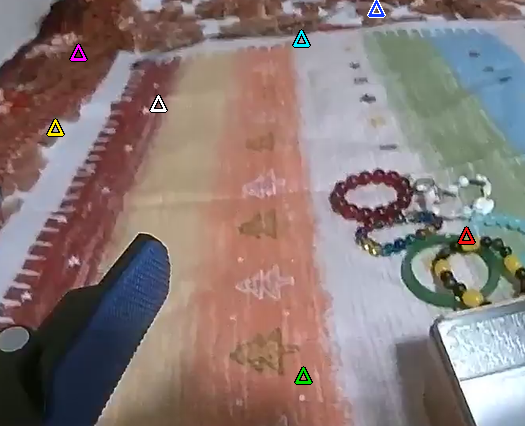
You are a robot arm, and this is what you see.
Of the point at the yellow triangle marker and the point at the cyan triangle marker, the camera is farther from the point at the cyan triangle marker.
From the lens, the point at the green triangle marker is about 292 mm away.
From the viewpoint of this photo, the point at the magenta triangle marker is 846 mm away.
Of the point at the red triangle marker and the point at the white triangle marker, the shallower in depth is the point at the red triangle marker.
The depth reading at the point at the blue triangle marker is 872 mm.
